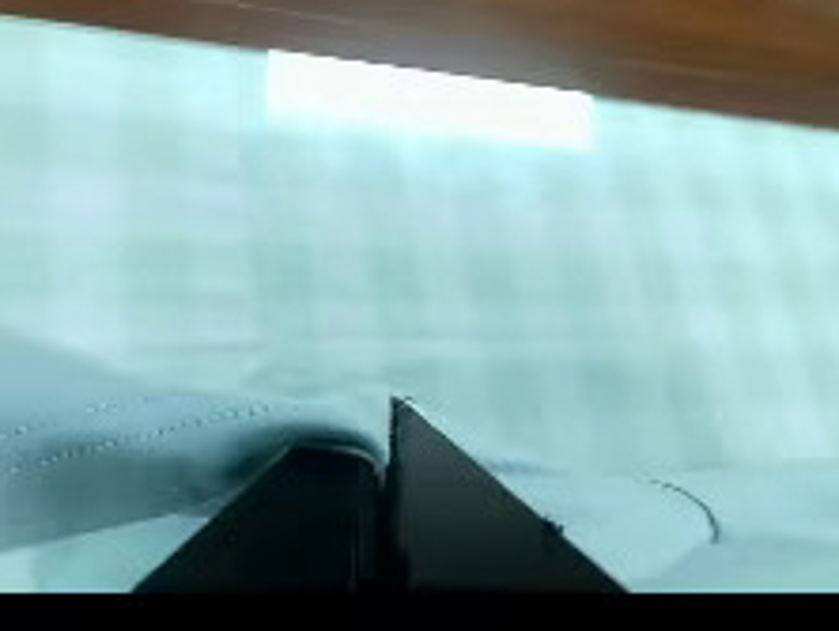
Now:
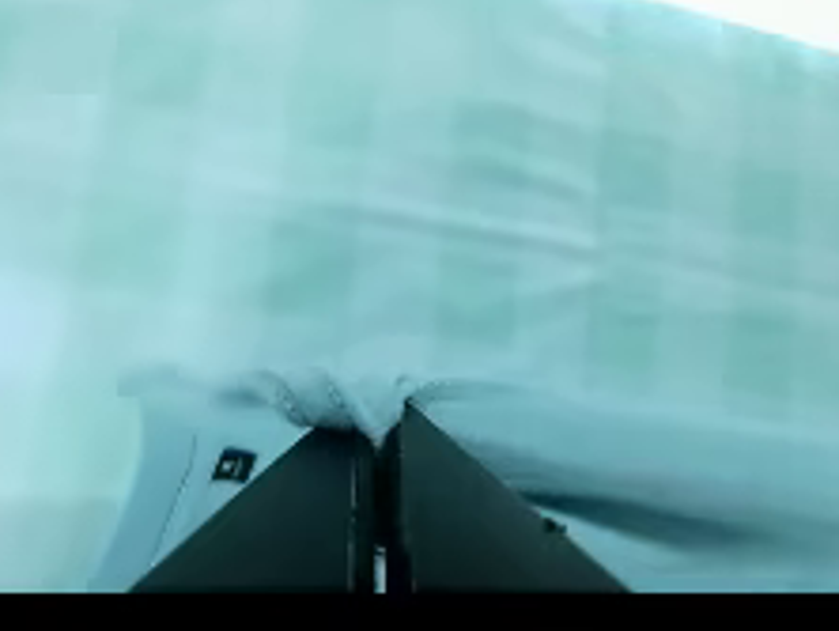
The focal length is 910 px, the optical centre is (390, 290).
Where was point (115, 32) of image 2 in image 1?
out of view
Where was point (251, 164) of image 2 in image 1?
out of view
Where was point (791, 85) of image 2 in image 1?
[387, 188]
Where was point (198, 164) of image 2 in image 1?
out of view
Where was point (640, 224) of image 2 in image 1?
[288, 317]
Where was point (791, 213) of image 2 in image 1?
[408, 285]
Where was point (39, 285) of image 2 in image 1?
out of view
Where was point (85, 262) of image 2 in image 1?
out of view
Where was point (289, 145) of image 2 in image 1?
out of view
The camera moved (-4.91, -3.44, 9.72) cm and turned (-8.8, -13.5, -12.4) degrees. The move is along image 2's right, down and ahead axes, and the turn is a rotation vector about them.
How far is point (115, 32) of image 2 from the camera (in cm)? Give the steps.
In image 1: out of view, so can't triangulate
Estimated depth ~ 38.6 cm
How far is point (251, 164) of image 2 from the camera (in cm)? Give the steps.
In image 1: out of view, so can't triangulate
Estimated depth ~ 39.4 cm
